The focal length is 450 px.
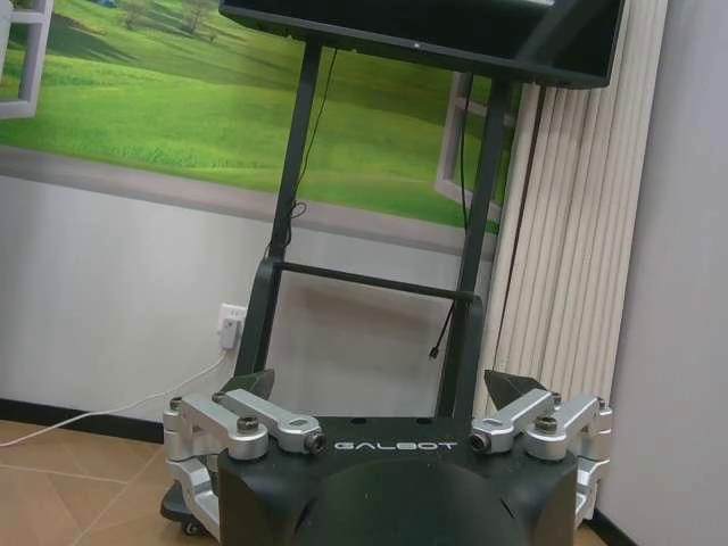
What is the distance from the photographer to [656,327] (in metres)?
1.122

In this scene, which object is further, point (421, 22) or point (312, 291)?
point (312, 291)

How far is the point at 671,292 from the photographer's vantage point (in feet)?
3.593

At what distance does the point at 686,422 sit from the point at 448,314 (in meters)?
0.587

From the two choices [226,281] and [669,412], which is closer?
[669,412]

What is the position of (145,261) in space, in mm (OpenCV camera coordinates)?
(-618, -41, 1282)

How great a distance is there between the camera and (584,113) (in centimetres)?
121.4

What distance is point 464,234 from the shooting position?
1.332m

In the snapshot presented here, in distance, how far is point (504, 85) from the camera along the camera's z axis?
1.196 metres

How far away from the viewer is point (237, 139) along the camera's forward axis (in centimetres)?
129.1

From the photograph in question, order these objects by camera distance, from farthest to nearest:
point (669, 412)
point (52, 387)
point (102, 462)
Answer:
point (52, 387), point (102, 462), point (669, 412)

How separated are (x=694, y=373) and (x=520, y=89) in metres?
0.876

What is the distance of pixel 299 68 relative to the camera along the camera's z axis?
4.260ft

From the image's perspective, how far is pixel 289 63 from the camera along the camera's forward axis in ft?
4.254

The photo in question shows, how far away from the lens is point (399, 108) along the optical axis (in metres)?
1.318

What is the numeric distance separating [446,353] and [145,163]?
3.316 feet

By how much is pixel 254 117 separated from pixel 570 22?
2.831 ft

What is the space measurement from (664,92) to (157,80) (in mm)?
1435

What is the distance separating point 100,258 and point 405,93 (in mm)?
1009

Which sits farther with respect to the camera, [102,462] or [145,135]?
[145,135]

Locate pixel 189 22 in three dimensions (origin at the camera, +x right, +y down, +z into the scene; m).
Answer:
(-0.490, -0.731, 1.277)

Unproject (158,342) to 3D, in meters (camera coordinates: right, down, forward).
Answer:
(-0.582, 0.197, 1.289)

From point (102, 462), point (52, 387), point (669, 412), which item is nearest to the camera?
point (669, 412)
